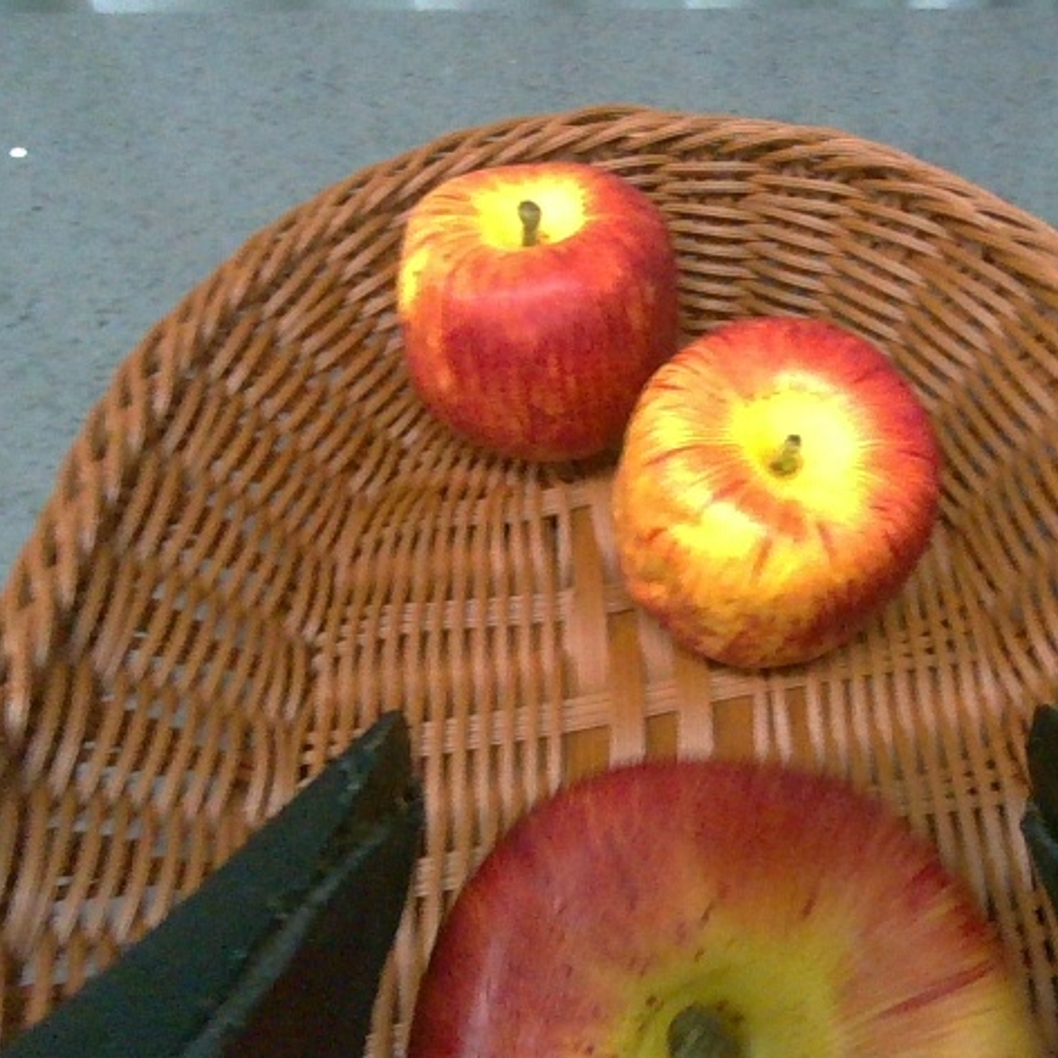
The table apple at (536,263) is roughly 6cm across.
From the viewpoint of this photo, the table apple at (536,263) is 20cm away.
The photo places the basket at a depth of 22cm.
